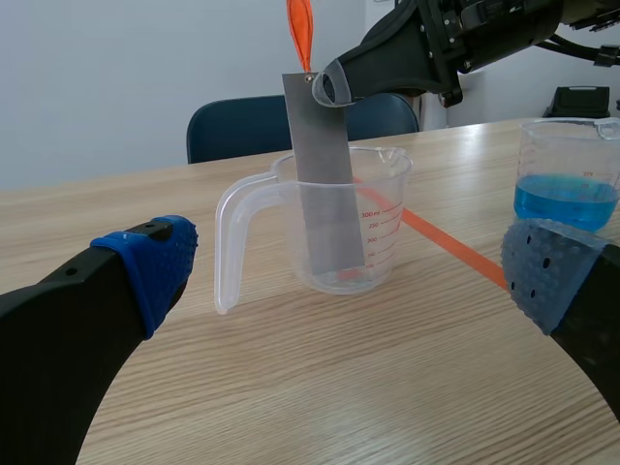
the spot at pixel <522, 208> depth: 13.4 in
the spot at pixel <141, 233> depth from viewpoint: 3.5 in
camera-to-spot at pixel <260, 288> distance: 11.0 in
